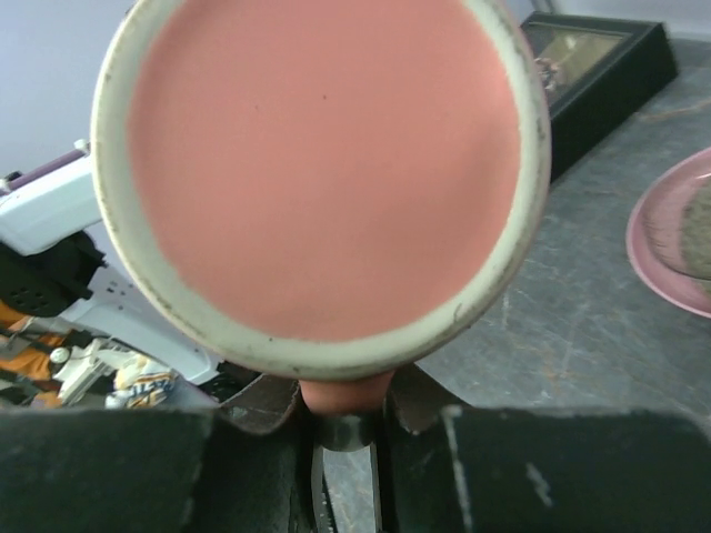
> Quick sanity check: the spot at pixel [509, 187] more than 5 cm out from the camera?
yes
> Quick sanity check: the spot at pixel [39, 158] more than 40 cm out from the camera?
yes
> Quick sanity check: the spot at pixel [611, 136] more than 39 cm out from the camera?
yes
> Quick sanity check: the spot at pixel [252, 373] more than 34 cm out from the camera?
yes
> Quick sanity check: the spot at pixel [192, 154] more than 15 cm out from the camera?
no
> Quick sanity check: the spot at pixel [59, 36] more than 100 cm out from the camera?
no
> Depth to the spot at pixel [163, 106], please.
approximately 6.2 cm
